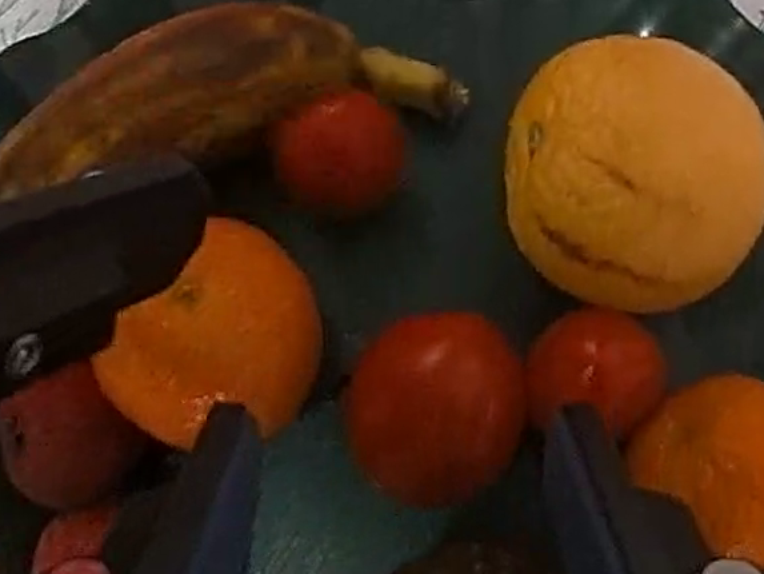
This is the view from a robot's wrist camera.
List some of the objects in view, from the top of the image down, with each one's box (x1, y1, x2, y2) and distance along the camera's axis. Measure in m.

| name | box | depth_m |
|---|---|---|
| red tomato | [269, 89, 405, 219] | 0.169 |
| red tomato | [525, 307, 668, 441] | 0.144 |
| red tomato | [344, 312, 524, 509] | 0.141 |

